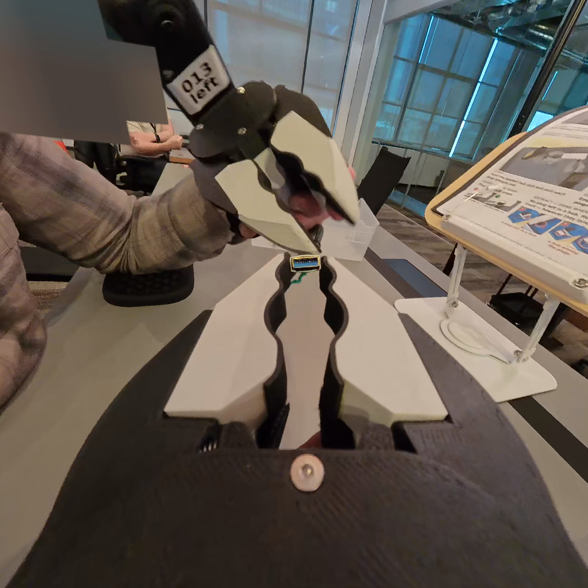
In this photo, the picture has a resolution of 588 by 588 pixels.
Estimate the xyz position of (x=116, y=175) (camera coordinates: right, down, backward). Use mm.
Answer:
(-1322, -893, -2074)

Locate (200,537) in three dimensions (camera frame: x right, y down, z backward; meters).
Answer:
(-0.014, 0.037, -0.044)

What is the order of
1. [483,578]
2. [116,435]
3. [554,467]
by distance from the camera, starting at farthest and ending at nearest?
[554,467] > [116,435] > [483,578]

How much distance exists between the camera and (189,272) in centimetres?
47.6

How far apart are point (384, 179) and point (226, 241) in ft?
3.898

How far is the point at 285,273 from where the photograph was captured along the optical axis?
120 mm

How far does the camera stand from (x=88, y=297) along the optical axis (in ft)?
1.366

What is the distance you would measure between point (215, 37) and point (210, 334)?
548.6 centimetres

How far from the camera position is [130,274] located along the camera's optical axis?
439mm

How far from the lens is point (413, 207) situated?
13.935ft

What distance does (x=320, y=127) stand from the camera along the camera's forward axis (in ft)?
0.534

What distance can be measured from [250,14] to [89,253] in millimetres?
5350

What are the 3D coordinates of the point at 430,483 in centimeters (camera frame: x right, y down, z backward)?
(2.4, 3.3, -4.9)

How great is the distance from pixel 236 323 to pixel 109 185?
40.0 cm

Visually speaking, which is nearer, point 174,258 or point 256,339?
point 256,339

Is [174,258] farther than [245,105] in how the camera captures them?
Yes

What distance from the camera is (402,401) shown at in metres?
0.066

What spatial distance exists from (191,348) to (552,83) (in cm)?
624.4

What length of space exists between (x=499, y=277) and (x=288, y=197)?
10.553ft

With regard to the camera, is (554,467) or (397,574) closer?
(397,574)

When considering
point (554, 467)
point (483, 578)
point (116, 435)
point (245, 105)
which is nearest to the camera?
point (483, 578)

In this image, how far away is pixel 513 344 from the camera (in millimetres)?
459

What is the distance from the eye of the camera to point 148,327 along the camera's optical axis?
0.383 meters
